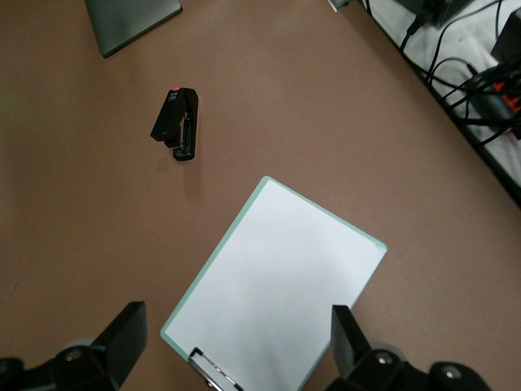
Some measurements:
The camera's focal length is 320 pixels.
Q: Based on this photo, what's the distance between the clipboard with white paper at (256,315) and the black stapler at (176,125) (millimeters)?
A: About 329 mm.
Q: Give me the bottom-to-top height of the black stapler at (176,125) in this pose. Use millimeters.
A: I'd say 88 mm.
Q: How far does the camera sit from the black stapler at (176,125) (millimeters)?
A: Estimated at 522 mm.
